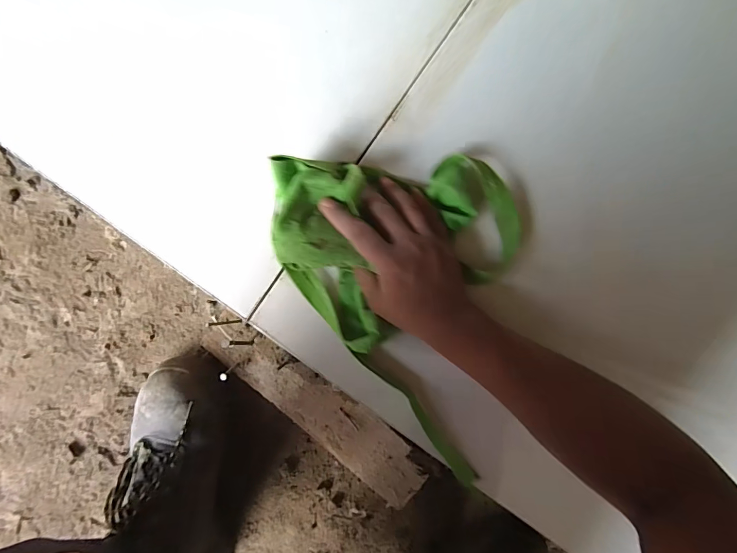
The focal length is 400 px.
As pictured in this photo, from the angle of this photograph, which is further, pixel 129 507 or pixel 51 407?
pixel 51 407

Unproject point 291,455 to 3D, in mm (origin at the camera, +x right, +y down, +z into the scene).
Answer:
(-91, 218, 501)

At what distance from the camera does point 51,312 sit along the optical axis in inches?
20.77

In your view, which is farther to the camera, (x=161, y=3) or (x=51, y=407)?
(x=51, y=407)

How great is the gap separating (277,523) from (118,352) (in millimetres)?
290

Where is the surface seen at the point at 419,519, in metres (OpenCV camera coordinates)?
(0.064, 0.292, 0.483)

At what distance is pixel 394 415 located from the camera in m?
0.408

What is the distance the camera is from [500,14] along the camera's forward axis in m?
0.373

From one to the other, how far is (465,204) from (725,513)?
11.13 inches

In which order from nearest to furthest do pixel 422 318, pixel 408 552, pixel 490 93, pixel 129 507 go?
1. pixel 422 318
2. pixel 490 93
3. pixel 129 507
4. pixel 408 552

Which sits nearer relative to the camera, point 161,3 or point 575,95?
point 575,95

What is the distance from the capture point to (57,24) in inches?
17.61

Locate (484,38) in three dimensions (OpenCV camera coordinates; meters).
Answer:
(0.116, -0.234, 0.376)

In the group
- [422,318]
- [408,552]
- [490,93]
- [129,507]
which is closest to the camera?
[422,318]

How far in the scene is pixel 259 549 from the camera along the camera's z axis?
514 mm

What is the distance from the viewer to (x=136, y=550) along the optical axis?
404 mm

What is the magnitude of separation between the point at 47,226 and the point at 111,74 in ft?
0.671

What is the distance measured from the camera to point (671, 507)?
25.3cm

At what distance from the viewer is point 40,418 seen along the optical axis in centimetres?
53.9

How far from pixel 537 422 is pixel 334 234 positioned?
0.231 meters

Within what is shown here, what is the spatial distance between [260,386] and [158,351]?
0.142 m

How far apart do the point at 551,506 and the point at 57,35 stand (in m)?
0.816

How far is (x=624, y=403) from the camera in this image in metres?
0.299
